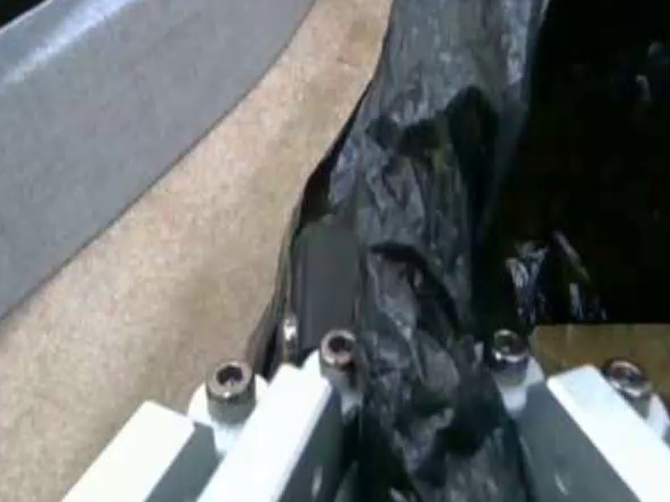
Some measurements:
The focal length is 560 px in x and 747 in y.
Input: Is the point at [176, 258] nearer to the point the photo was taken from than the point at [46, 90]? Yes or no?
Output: no
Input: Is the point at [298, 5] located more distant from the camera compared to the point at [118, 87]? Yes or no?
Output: yes
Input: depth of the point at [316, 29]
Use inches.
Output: 29.5in
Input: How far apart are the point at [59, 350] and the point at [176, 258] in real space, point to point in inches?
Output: 4.9in
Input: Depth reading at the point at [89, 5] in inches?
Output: 18.7in
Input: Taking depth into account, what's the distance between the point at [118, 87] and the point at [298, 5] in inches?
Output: 11.3in
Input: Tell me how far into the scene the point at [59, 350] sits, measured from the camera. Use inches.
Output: 20.4in
